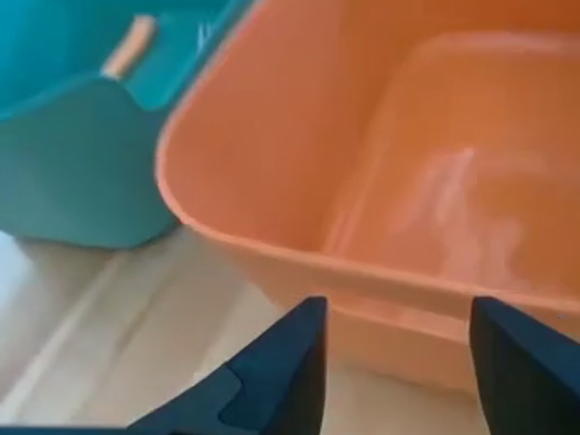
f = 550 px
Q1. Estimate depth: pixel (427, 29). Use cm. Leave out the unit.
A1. 35.6

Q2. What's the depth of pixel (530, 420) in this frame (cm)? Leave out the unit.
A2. 7.6

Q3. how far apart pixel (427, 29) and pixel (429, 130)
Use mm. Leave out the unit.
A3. 78

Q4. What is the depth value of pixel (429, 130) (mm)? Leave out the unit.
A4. 327

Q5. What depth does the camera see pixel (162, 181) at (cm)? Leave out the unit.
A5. 18.1

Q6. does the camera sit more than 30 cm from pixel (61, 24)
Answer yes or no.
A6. yes

